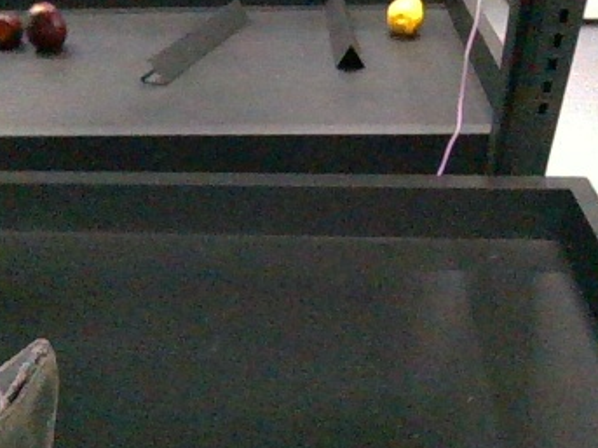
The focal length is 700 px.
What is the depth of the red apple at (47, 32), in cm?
127.6
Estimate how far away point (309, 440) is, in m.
0.563
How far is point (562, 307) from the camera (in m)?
0.689
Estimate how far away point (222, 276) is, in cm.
74.5
